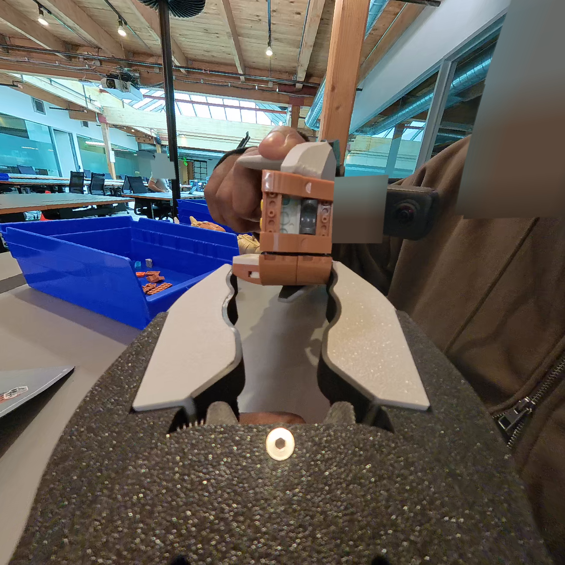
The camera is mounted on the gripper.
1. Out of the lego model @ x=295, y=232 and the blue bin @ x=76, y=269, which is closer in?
lego model
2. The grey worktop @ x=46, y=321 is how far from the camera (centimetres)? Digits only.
30.8
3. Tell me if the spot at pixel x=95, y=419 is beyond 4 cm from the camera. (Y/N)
Y
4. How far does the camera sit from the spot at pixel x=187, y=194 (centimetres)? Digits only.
461.0
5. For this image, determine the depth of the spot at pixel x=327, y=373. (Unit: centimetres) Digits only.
7.1
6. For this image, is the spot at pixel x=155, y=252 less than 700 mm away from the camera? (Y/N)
Y
